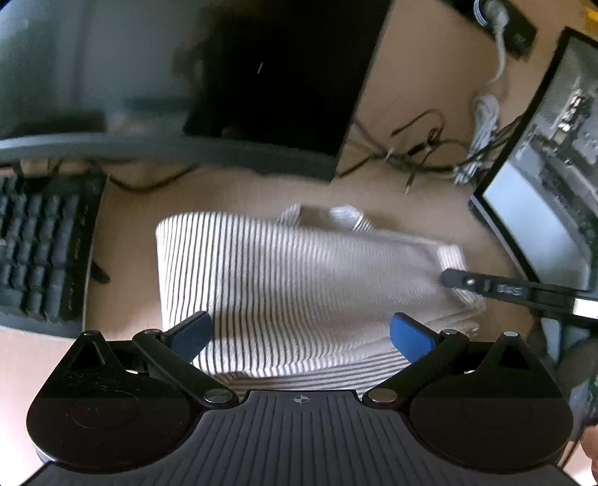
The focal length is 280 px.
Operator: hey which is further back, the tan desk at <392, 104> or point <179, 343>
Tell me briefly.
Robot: The tan desk at <392, 104> sits farther back.
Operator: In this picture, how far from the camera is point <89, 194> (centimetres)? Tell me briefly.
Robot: That's 16.7 centimeters.
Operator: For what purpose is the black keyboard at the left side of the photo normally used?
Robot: It is normally used for typing text and commands into a computer.
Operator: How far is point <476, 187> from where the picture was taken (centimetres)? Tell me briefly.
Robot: Somewhere near 44.6 centimeters.
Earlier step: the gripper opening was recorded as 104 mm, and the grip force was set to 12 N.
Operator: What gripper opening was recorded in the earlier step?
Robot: 104 mm
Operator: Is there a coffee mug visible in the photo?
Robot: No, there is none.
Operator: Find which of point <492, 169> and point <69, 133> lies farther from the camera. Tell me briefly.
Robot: Probably point <492, 169>.
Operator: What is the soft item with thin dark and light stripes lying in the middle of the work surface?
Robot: A folded piece of striped fabric.
